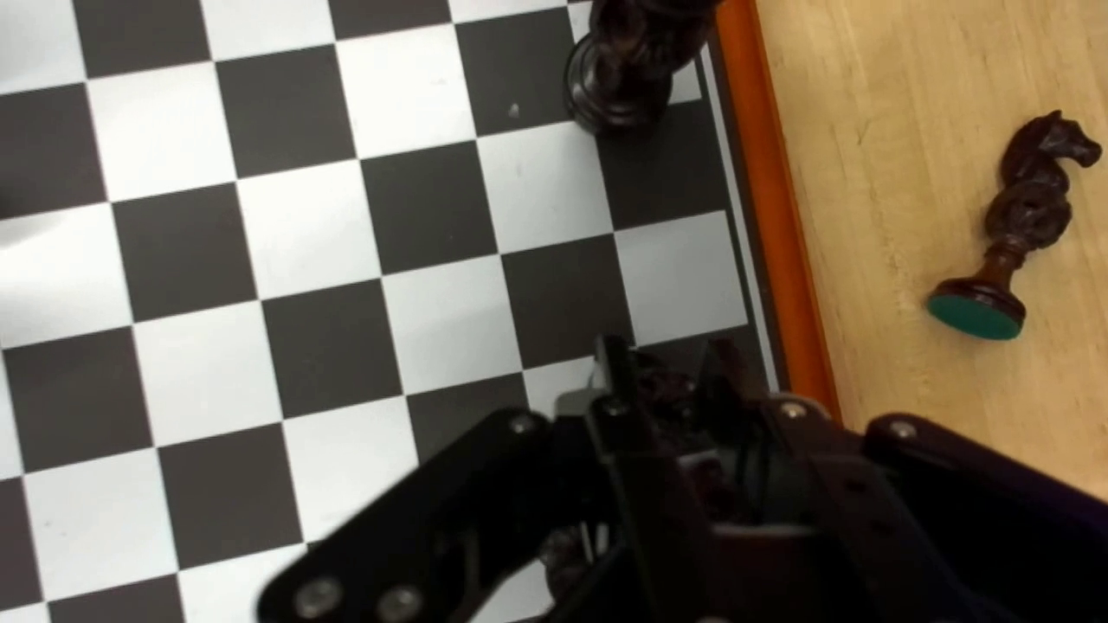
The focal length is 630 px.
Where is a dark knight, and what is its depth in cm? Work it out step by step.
Position in the image: (1031, 208)
Endpoints: (963, 333), (1075, 121)
Size in pixels = √((1075 − 963)² + (333 − 121)²) = 240 px
Actual size ≈ 9.1 cm
Distance = focal length × actual size / size in pixels = 630 × 9.1 / 240 = 23.9 cm
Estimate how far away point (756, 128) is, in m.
0.23
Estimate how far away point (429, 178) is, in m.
0.21
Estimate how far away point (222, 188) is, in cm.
20.7
